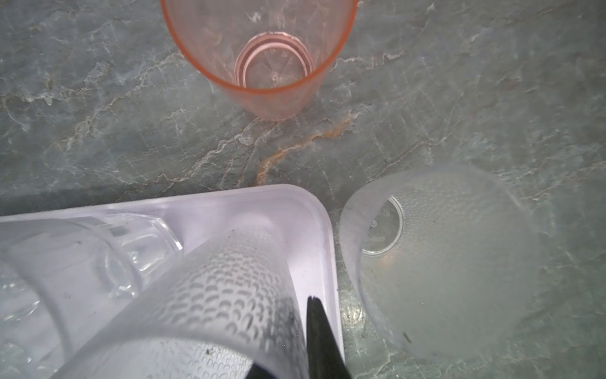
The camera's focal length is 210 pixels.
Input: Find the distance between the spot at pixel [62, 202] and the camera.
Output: 157 millimeters
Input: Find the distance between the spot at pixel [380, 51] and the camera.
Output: 157 millimeters
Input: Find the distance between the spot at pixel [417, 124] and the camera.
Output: 160 millimeters
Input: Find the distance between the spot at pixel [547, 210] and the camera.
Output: 164 millimeters
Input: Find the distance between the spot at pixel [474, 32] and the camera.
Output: 157 millimeters
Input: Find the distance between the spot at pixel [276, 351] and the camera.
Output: 65 millimeters
